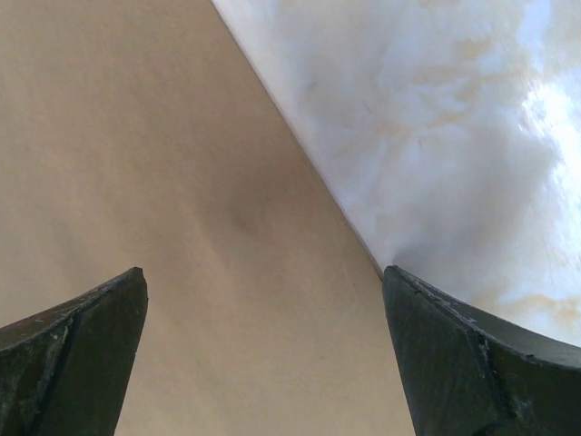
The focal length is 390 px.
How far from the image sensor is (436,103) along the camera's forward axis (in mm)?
131

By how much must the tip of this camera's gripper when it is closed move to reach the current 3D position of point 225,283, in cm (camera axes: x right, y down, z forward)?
(-2.1, 1.0, 3.6)

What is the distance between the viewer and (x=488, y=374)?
79 mm

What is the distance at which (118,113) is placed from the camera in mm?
180

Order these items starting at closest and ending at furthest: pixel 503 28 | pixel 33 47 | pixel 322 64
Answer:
pixel 503 28 → pixel 322 64 → pixel 33 47

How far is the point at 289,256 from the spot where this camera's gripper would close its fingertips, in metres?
0.022

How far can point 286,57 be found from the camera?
145mm

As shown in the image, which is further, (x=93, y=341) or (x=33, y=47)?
(x=33, y=47)

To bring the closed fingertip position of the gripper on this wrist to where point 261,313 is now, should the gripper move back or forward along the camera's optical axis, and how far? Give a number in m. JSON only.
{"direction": "forward", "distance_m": 0.033}

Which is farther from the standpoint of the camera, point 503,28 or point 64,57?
point 64,57

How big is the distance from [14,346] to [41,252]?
187mm

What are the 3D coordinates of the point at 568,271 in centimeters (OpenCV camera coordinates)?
(9.1, 1.7, 13.1)

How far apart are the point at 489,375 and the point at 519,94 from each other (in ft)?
0.285

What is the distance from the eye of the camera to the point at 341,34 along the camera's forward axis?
13.6cm

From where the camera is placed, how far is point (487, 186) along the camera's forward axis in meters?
0.132

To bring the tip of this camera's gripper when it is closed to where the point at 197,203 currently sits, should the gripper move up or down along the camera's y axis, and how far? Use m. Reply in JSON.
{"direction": "up", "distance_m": 0.028}

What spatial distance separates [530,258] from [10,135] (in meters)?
0.258

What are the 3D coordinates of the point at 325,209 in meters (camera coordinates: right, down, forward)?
(0.014, -0.003, 0.156)

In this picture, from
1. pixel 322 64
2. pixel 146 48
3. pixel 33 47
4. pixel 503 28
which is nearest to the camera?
pixel 503 28

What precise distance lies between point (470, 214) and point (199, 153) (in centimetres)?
11.0

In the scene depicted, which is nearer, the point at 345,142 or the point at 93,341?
the point at 93,341

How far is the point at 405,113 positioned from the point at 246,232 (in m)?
0.081

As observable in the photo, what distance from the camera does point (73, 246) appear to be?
0.715ft

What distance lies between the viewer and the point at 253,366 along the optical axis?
19.3 centimetres

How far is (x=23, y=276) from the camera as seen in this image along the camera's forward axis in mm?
245

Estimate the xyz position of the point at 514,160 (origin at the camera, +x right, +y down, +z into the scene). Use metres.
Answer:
(0.071, -0.018, 0.127)
